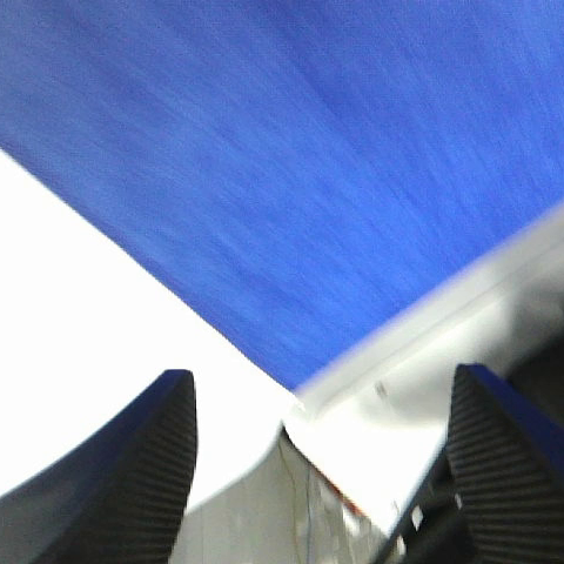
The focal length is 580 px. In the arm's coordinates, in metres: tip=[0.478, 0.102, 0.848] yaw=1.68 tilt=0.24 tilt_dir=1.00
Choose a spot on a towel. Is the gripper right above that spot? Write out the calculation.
Towel: pixel (301, 165)
Where the gripper would land: (262, 191)
Error right in the picture ≈ 0.015 m
Error up in the picture ≈ 0.009 m
Picture right, in the arm's axes = (cos(yaw), sin(yaw)) = (cos(1.68), sin(1.68)) = (-0.109, 0.994)
Picture up, in the arm's axes = (-sin(yaw), cos(yaw)) = (-0.994, -0.109)
Move = error right × picture right + error up × picture up = 0.015 × (-0.109, 0.994) + 0.009 × (-0.994, -0.109) = (-0.011, 0.014) m
Target = tip + move = (0.478, 0.102) + (-0.011, 0.014) = (0.467, 0.116) m
Length of the move = √((-0.011)² + 0.014²) = 0.018 m
Lined up (within 0.02 m)? 0.018 < 0.02, so yes
